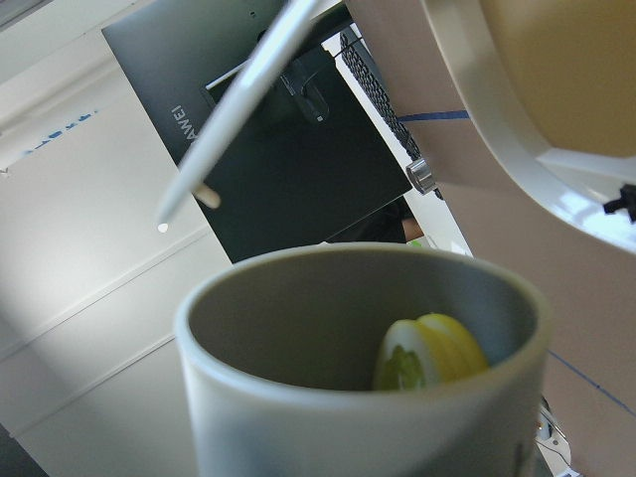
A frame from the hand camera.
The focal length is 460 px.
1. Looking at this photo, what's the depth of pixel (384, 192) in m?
Pixel (384, 192) sits about 0.760 meters away.
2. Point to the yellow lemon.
(431, 350)
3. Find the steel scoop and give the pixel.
The camera can't see the steel scoop from here.
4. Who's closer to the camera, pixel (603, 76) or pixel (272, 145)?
The closer one is pixel (603, 76).
